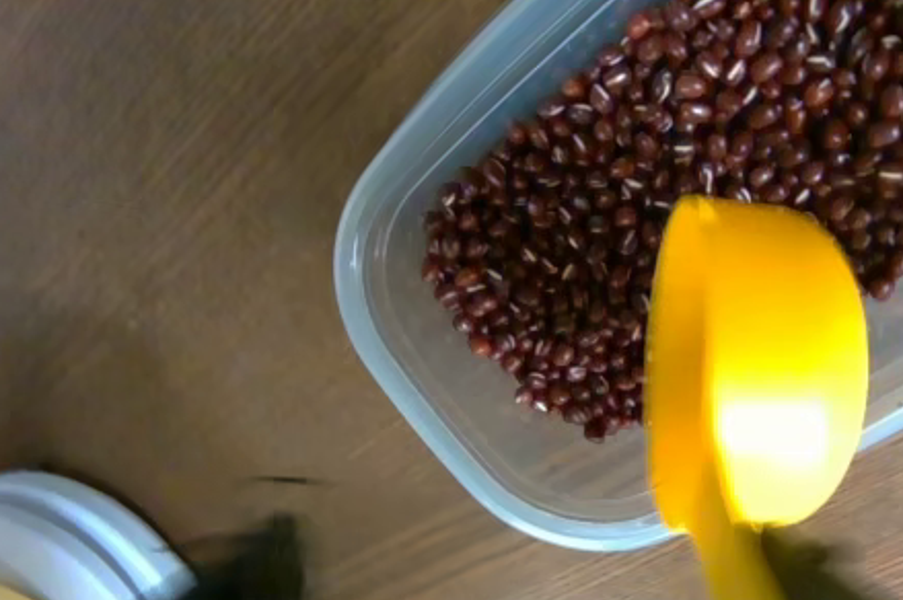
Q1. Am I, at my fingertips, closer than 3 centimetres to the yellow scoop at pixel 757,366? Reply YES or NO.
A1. NO.

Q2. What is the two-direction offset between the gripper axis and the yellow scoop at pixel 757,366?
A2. Right: 3.0 centimetres; up: 2.7 centimetres.

